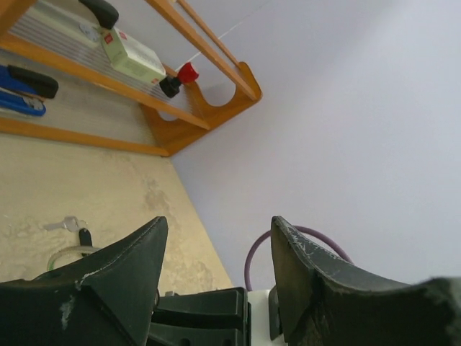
Operator: In pixel coordinates with the origin at the top-left and y increasing downward, which has the smaller y value: the small silver key near <70, 223> or the blue stapler?
Robot: the blue stapler
Operator: I want to add a text label beside the blue stapler on its side away from the gripper. Should it go to the left or right of the blue stapler?
Robot: left
Operator: If the image were rotated a full 360 degrees, which side would the blue stapler be on, right or left?
Robot: left
